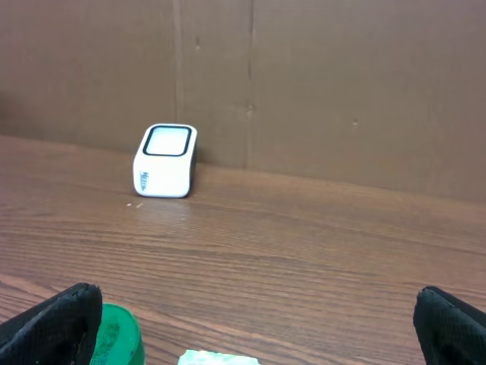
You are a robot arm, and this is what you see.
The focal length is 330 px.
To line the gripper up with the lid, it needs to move 8.4 cm left.
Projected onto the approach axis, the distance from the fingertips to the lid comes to 6.3 cm.
